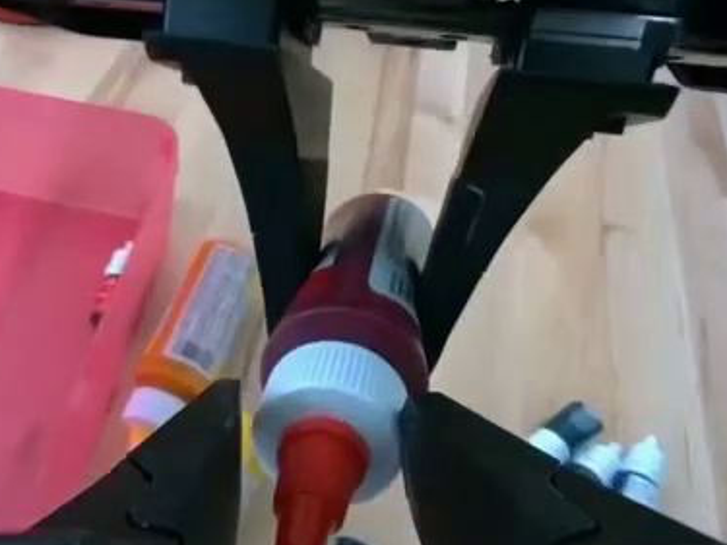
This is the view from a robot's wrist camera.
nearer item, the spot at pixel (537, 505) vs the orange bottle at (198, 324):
spot at pixel (537, 505)
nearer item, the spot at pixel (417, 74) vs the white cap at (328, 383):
white cap at (328, 383)
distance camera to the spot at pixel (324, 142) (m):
0.155
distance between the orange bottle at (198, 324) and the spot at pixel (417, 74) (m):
0.264
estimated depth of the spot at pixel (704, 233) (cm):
40.6
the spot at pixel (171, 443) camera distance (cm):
7.5
